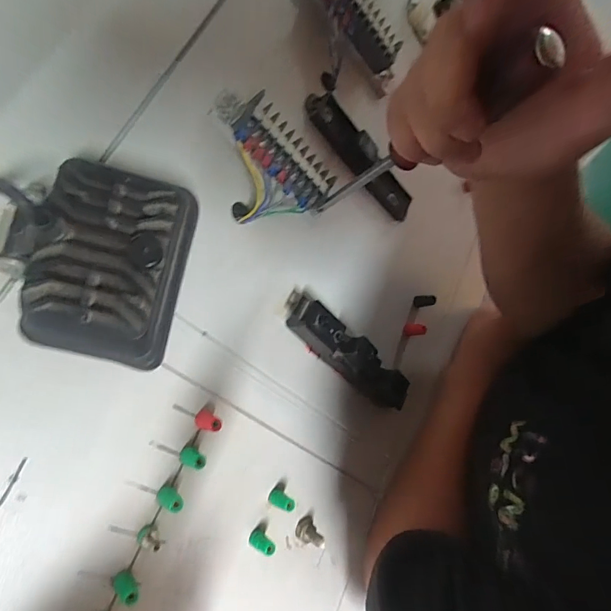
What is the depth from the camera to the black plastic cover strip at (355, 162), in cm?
37.4
